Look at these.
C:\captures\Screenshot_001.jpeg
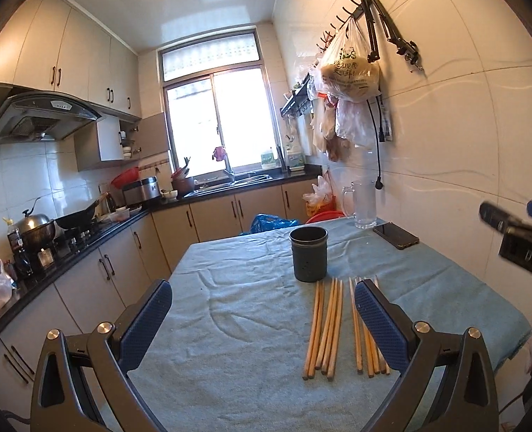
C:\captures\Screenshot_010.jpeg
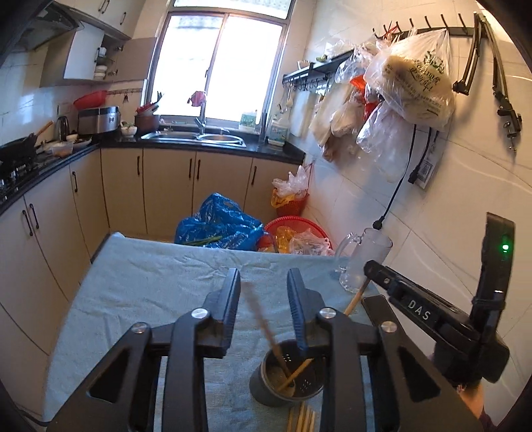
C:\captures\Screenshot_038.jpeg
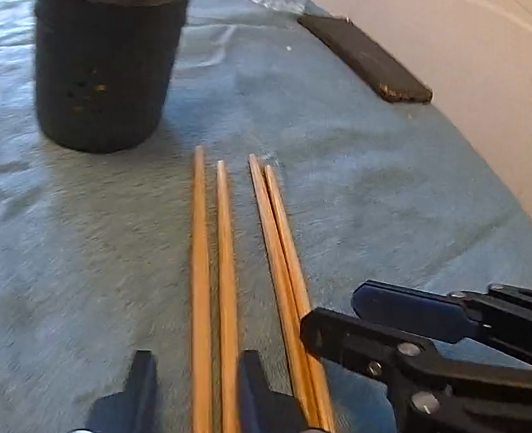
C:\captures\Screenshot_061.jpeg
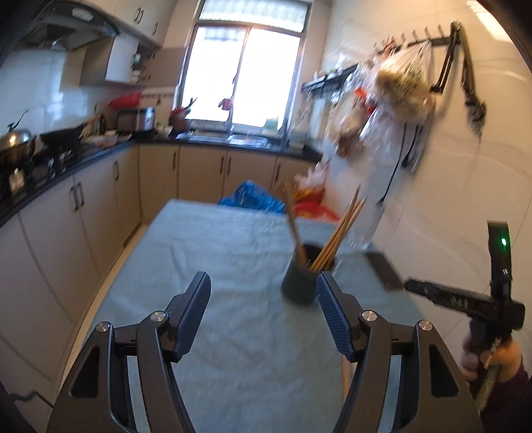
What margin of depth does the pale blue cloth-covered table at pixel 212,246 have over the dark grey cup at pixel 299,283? Approximately 13.3 cm.
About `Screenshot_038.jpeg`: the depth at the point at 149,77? About 17.9 cm from the camera.
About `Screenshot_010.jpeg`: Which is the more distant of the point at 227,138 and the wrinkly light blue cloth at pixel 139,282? That would be the point at 227,138.
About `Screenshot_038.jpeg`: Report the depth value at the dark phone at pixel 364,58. About 38.5 cm.
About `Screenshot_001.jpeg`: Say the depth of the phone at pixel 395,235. Maybe 54.8 cm.
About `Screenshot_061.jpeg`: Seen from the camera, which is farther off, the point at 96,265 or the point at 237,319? The point at 96,265 is further away.
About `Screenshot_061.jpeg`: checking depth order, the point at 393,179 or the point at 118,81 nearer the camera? Pretty sure it's the point at 393,179.
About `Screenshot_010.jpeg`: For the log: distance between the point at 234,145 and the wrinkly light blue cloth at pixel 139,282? They're about 116.3 cm apart.
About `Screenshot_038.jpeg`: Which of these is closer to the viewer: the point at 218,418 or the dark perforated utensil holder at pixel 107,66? The point at 218,418, I think.
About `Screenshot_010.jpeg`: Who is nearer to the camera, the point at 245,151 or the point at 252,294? It's the point at 252,294.
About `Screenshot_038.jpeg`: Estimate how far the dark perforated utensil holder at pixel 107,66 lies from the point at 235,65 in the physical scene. About 15.8 cm.
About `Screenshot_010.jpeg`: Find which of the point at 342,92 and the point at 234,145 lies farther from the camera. My answer is the point at 234,145.
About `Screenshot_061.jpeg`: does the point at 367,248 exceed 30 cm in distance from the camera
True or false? true
